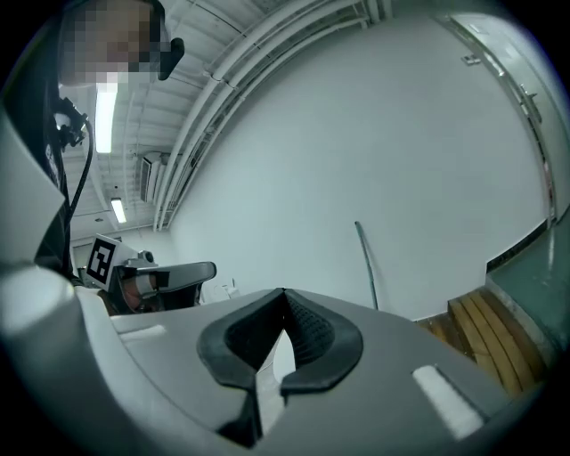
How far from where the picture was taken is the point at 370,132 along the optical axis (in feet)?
2.25

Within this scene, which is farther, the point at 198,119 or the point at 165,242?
the point at 165,242

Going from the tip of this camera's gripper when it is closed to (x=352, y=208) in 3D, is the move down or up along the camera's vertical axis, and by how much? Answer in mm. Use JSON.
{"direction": "up", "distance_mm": 126}

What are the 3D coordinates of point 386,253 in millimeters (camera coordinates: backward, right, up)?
(-746, 655, -219)

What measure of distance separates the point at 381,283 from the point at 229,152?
1.91 metres

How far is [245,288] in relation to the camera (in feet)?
5.15

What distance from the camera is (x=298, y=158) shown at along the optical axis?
98.3cm

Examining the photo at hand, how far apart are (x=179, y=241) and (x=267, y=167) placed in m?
3.19

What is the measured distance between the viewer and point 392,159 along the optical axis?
0.65 metres

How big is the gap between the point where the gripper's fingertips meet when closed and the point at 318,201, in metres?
0.90

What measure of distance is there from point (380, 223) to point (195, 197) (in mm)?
2470

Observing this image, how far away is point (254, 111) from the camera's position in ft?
3.74

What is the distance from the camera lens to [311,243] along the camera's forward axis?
102.6cm

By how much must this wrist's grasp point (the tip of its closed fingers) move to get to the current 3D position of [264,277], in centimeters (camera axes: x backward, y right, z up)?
(-124.9, -22.2, -56.0)

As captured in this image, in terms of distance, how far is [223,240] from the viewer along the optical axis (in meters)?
1.67

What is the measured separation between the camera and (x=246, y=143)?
1249mm

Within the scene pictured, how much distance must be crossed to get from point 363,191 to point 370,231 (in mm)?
258

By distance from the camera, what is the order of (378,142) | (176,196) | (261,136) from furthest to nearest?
(176,196)
(261,136)
(378,142)

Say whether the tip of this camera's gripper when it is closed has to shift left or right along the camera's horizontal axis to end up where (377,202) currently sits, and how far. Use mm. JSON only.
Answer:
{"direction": "right", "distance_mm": 581}

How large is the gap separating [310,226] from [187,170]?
2.12 metres

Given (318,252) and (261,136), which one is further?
(261,136)

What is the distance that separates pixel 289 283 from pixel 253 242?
544 millimetres

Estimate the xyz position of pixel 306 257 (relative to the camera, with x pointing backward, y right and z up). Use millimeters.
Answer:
(-1061, 172, -308)

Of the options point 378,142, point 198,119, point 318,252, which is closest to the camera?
point 378,142

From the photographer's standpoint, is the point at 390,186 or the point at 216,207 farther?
the point at 216,207

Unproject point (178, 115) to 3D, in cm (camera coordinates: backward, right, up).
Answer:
(-111.0, -128.9, 126.1)

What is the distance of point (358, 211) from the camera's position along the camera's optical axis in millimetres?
816
